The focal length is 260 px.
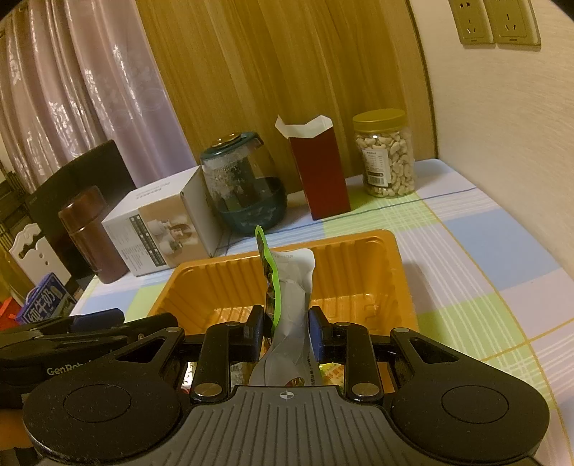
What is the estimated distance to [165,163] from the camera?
1.314 metres

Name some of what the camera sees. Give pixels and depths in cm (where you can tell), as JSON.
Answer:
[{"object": "blue milk carton", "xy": [48, 299]}, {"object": "green-edged snack pouch", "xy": [290, 297], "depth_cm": 13.4}]

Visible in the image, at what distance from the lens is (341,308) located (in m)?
0.283

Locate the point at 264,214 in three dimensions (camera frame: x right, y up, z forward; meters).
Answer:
(-0.034, 0.054, 0.433)

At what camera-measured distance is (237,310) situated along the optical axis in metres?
0.330

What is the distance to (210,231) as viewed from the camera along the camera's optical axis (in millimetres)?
458

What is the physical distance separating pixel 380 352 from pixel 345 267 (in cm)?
19.7

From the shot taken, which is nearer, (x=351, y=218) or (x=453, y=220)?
(x=453, y=220)

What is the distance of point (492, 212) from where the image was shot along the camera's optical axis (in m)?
0.315

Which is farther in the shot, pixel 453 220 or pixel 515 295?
pixel 453 220

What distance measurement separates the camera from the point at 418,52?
0.372 m

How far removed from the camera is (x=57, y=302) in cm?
66.9

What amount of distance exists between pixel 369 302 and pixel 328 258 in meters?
0.065

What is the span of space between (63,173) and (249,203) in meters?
0.619

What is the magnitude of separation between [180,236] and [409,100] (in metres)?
0.499

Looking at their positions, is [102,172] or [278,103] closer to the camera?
[278,103]

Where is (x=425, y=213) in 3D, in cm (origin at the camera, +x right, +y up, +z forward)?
(20.9, 5.1, 36.5)

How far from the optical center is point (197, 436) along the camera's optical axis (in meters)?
0.041
